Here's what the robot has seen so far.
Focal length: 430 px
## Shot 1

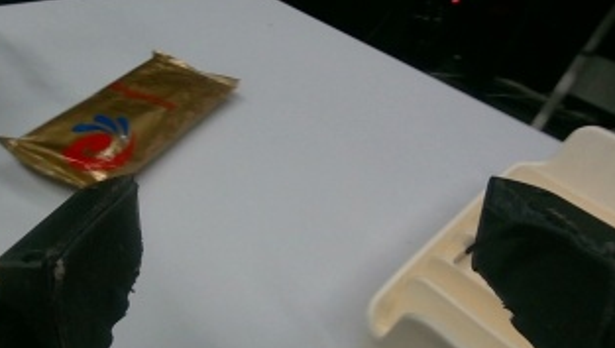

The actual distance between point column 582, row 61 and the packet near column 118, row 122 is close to 168.9 cm.
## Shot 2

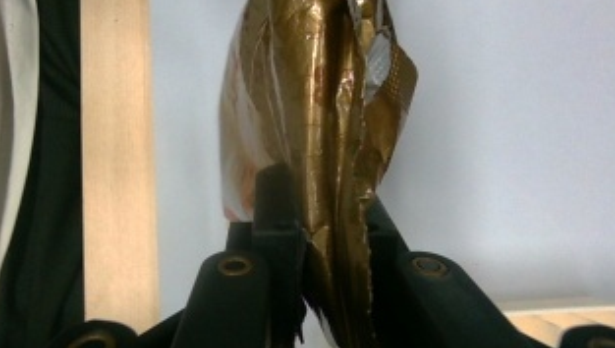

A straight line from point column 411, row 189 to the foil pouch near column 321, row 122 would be 25.0 cm long.
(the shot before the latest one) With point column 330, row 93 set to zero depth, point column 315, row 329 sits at -22.0 cm.
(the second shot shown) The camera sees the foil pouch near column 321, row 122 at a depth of 7.9 cm.
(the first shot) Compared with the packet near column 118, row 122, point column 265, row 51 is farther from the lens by 20.7 cm.
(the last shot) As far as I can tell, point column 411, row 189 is 31.7 cm from the camera.
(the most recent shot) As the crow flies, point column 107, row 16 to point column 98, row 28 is 1.1 cm.
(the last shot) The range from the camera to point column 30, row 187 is 30.8 cm.
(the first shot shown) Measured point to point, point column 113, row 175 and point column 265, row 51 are 28.7 cm apart.
